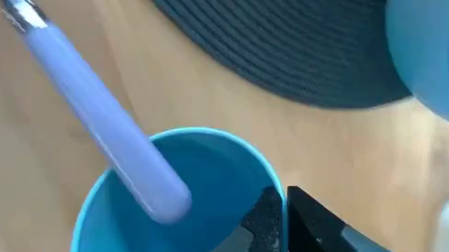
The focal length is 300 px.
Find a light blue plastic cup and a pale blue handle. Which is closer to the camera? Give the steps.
Light blue plastic cup: pixel (227, 173), depth ~ 13.1 cm
Pale blue handle: pixel (160, 190), depth ~ 9.8 cm
Depths: 9.8 < 13.1
Closer: pale blue handle
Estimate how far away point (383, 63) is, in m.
0.209
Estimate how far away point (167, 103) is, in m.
0.157
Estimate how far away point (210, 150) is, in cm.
12.2
